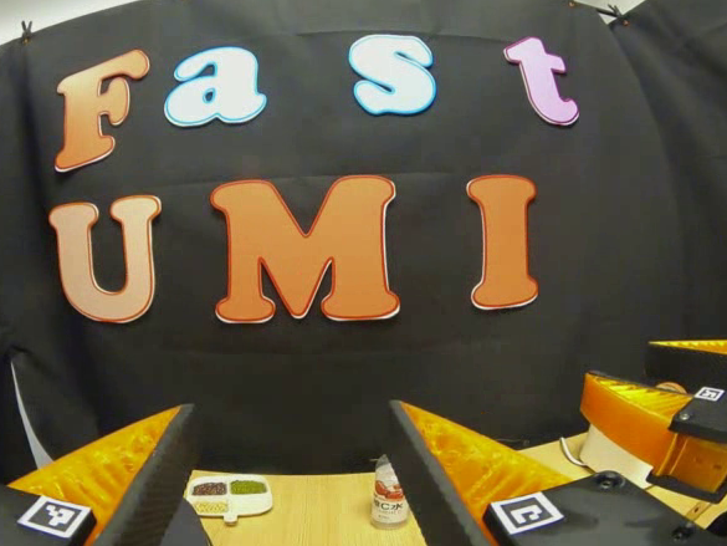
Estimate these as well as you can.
**Question:** Distance of the point at (532,413) from the lens? Measure in millimetres. Just the number.
**Answer:** 807

**Question:** Straight-line distance, the point at (455,246) to the point at (255,71)? Measure in millimetres. Just the number.
**Answer:** 622

**Question:** Depth reading at the point at (480,1)? Measure in millimetres. Just the number.
**Answer:** 785

**Question:** Compute the depth of the point at (496,384) in camera coordinates. Measure in millimetres. Just the number.
**Answer:** 791

